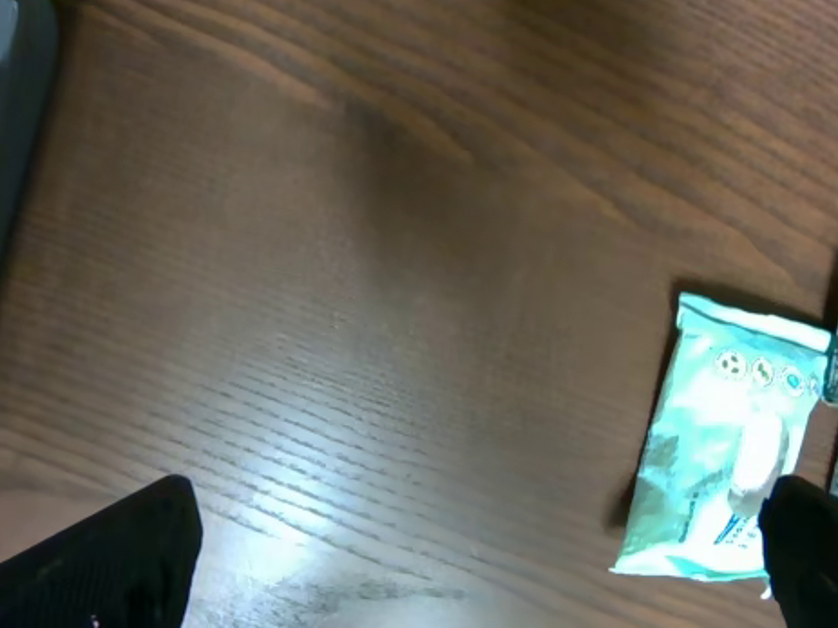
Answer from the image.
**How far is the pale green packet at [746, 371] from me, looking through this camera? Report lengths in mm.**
About 245 mm from the camera.

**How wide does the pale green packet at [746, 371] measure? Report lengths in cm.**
It's about 5.9 cm across.

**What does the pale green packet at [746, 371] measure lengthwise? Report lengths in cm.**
I'd put the pale green packet at [746, 371] at 11.7 cm.

